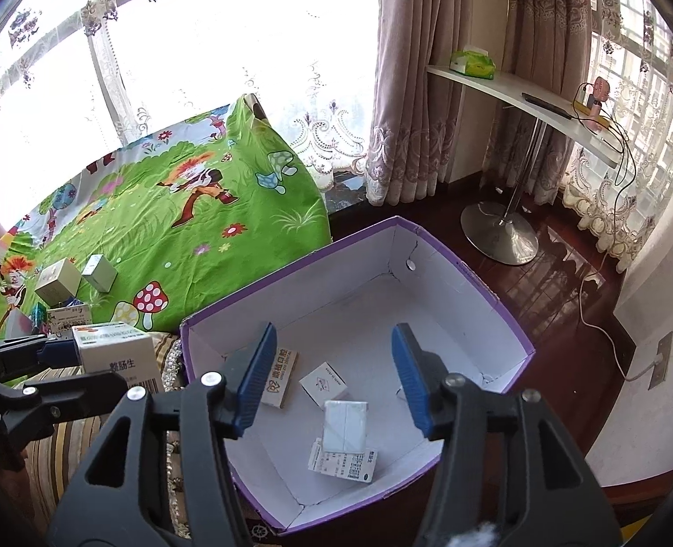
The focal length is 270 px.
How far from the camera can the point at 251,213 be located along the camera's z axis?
37.1 centimetres

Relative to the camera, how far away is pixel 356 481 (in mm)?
245

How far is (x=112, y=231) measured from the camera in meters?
0.384

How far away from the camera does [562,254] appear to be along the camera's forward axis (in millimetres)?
1092

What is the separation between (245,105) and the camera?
17.26 inches

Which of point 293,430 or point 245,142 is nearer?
point 293,430

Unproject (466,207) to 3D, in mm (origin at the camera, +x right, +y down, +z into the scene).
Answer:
(676, -335, 1255)

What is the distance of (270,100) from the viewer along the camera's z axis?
72.6cm

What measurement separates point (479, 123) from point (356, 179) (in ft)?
2.290

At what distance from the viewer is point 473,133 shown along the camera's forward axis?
1.075 meters

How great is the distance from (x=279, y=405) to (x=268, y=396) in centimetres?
1.8

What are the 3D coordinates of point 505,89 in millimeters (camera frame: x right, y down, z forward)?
(516, -544, 551)

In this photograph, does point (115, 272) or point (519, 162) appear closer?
point (115, 272)

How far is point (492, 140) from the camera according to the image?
1.159 m

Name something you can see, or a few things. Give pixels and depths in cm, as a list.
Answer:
- open carton (485, 291): 26.4 cm
- bedsheet (191, 230): 36.3 cm

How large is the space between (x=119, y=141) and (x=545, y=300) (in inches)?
68.30

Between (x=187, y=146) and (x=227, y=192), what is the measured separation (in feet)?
0.976

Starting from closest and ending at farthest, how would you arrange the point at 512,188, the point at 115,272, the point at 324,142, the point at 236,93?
the point at 115,272 → the point at 236,93 → the point at 324,142 → the point at 512,188
